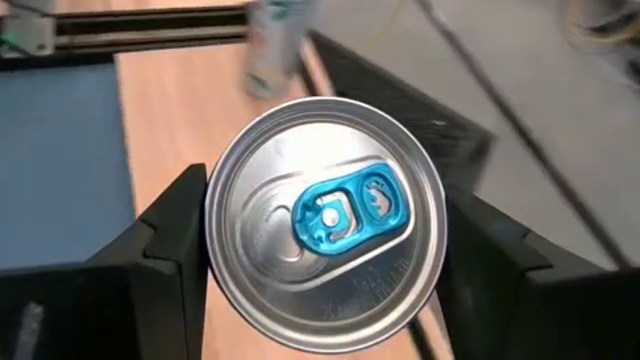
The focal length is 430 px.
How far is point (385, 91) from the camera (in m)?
0.978
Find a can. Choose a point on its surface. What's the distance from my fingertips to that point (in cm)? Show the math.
Where the fingertips would meet: at (330, 197), depth ≈ 10.9 cm
Can: at (285, 5), depth ≈ 36.0 cm
Ahead = object depth - fingertip depth = 36.0 - 10.9 = 25.1 cm
Right of the fingertips ≈ -1.4 cm
Down from the fingertips ≈ -11.9 cm
Straight-line distance = √(ahead² + right² + down²) = √(25.1² + (-1.4)² + (-11.9)²) = 27.8 cm
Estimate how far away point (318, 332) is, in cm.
8.6
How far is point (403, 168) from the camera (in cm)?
9.8
